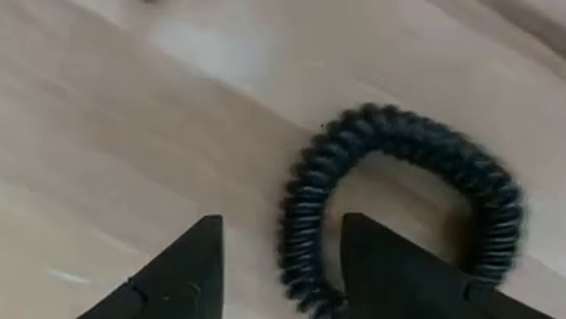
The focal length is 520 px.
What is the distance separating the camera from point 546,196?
10.9cm

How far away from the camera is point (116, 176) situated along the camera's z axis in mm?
111

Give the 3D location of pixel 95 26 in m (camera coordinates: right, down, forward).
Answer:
(-0.038, -0.027, 0.102)

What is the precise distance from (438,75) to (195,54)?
4.8 cm

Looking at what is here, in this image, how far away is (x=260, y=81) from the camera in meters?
0.104

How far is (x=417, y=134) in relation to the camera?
0.101m

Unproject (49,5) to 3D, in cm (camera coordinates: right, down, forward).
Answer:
(-4.7, -3.1, 10.1)

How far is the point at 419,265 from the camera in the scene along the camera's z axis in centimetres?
8.2

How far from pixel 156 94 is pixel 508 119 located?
0.071 m

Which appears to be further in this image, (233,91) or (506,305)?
(233,91)

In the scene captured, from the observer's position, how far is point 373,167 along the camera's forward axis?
0.107 metres

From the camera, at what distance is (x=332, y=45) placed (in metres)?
0.101

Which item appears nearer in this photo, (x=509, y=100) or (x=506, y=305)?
(x=506, y=305)

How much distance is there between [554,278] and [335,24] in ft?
0.234

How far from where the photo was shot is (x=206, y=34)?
0.102m

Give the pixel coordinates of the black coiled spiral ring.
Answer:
[400,215]

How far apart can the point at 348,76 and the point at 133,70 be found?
0.143 ft
